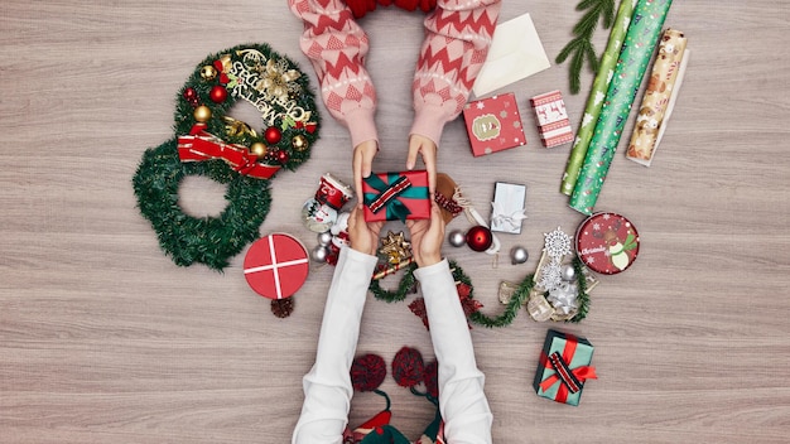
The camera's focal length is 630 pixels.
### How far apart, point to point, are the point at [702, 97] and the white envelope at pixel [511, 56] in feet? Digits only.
1.5

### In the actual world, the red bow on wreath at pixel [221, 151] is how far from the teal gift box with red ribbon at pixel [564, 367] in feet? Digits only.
3.1

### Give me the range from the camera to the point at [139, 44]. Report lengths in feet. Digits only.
4.9

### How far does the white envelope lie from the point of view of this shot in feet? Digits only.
4.8

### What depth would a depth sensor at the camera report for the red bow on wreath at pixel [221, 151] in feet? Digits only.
4.7

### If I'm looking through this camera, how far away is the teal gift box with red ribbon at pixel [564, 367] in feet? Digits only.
4.8

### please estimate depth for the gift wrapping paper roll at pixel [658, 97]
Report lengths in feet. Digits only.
4.8

